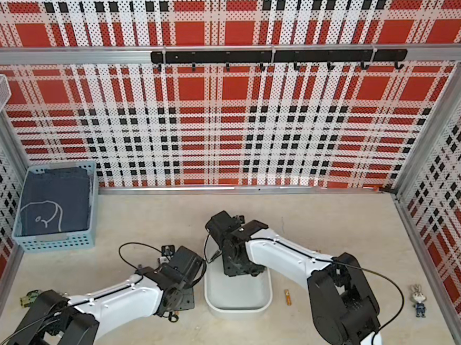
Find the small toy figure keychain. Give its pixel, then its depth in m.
(417, 297), 0.962 m
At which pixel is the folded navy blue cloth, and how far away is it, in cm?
(55, 200), 109.8 cm
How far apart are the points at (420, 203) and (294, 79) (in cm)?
56.5
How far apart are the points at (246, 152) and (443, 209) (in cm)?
57.6
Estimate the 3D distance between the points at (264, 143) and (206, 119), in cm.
19.9
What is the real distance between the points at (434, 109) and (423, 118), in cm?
3.6
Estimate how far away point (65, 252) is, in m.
1.076
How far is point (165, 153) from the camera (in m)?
1.196
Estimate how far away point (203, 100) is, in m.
1.041
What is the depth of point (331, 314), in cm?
59.2
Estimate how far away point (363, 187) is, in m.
1.273
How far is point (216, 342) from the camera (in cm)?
91.2
